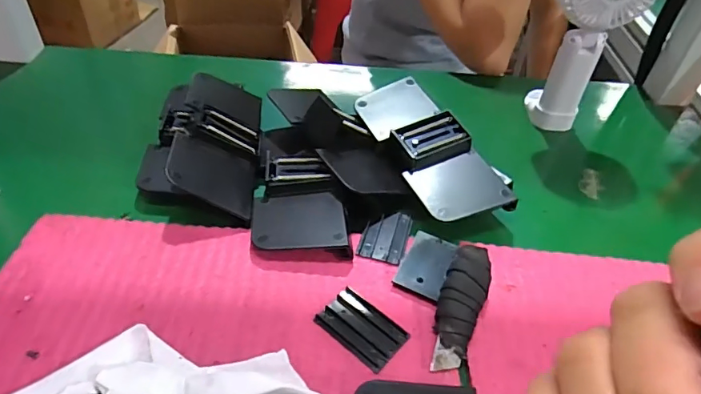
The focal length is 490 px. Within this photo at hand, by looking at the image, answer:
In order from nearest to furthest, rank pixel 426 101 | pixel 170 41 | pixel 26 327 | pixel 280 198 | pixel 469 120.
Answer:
pixel 26 327 < pixel 280 198 < pixel 426 101 < pixel 469 120 < pixel 170 41

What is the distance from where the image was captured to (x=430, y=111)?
451 mm

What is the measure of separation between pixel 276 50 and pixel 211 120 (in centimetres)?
84.9

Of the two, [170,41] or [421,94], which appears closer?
[421,94]

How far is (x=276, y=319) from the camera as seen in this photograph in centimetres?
33.1

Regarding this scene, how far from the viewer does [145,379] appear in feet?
0.929

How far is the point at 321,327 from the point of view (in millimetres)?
328

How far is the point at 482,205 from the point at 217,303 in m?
0.212

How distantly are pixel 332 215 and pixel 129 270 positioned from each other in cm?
15.1

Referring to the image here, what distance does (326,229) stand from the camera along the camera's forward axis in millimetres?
372

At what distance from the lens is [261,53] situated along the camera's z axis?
1.219 meters

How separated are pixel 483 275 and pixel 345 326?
0.101 meters

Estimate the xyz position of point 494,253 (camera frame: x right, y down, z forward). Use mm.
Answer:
(109, 43, 375)

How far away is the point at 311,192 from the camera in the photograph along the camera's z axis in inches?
15.69

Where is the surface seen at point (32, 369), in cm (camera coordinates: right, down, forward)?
(-19.0, 10.3, 29.6)

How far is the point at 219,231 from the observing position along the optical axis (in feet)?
1.262

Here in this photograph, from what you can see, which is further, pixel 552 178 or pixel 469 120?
pixel 469 120

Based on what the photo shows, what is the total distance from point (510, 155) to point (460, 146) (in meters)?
0.099

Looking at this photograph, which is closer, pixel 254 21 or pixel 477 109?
pixel 477 109

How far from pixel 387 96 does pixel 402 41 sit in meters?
0.423

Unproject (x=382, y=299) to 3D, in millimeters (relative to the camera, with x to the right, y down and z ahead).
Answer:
(23, 72, 345)

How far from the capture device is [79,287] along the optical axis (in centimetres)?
33.8

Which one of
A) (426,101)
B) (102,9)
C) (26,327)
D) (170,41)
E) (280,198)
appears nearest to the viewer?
(26,327)
